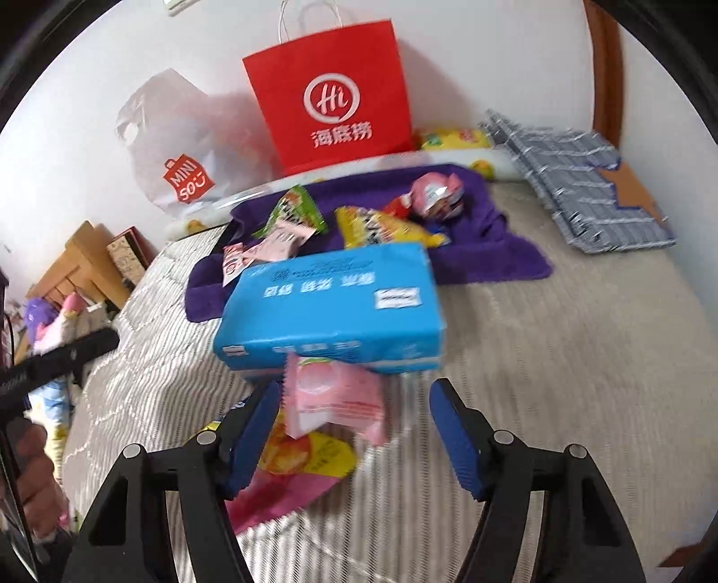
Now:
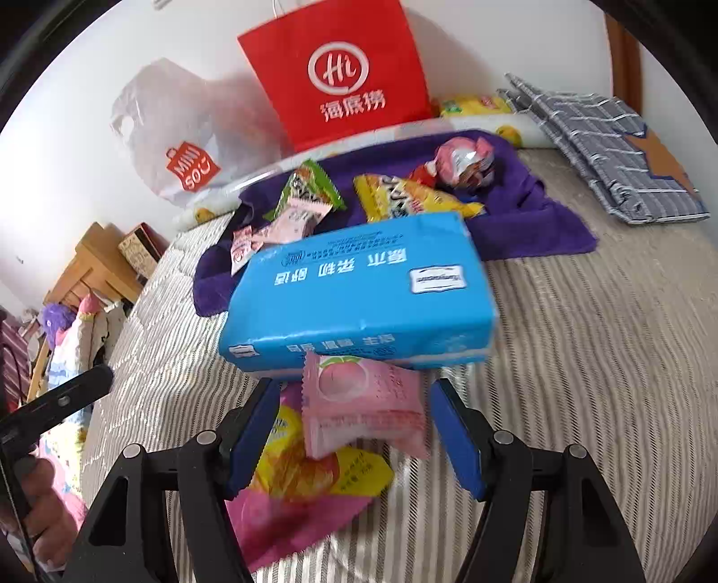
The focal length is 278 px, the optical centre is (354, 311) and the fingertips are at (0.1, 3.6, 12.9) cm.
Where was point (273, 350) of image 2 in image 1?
[261, 351]
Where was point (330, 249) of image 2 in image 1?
[312, 269]
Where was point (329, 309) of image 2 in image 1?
[309, 319]
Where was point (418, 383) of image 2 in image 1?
[379, 382]
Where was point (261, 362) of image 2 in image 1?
[249, 361]
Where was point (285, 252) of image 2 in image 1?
[274, 269]
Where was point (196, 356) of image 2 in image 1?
[185, 357]
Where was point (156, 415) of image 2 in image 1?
[145, 409]
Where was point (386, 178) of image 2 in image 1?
[364, 210]
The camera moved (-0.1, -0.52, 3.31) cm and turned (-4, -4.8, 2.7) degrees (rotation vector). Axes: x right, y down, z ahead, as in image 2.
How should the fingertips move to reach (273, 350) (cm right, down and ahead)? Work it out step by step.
Match in image 1: (261, 351)
Lens distortion: small
Without the rotation = (261, 351) rotated by (4, 4.8, -2.7) degrees = (288, 334)
Disparity in y = 334 - 350 = -16 px
Pixels from centre = 334 - 311 = 23 px
Depth = (focal length * move down - pixels from centre * move ahead) / disparity = (278 * (-0.52) - 23 * 3.31) / (-16) = (-144.56 - 76.13) / (-16) = -220.69 / (-16) = 13.8 cm
Right of the camera = (x - centre x) * depth / focal length = (273 - 354) * 13.8 / 278 = -4.0 cm
Down from the camera = (y - centre y) * depth / focal length = (350 - 311) * 13.8 / 278 = 1.9 cm
Offset = (right, down, depth) - fingertips = (-4.0, 1.9, 13.8) - (0.1, 3.6, 12.9) = (-4.1, -1.7, 0.9) cm
Is that point where the fingertips would close? maybe
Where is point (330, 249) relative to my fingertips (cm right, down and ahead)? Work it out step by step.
Match in image 1: (312, 269)
Lens distortion: small
Without the rotation = (312, 269) rotated by (4, 4.8, -2.7) degrees = (333, 251)
Disparity in x = 333 - 330 = 3 px, too small to triangulate
Estimated depth ~ 16.5 cm
Right of the camera = (x - centre x) * depth / focal length = (330 - 354) * 16.5 / 278 = -1.4 cm
Down from the camera = (y - centre y) * depth / focal length = (249 - 311) * 16.5 / 278 = -3.7 cm
Offset = (right, down, depth) - fingertips = (-1.4, -3.7, 16.5) - (0.1, 3.6, 12.9) = (-1.5, -7.3, 3.6) cm
Is that point where the fingertips would close? no
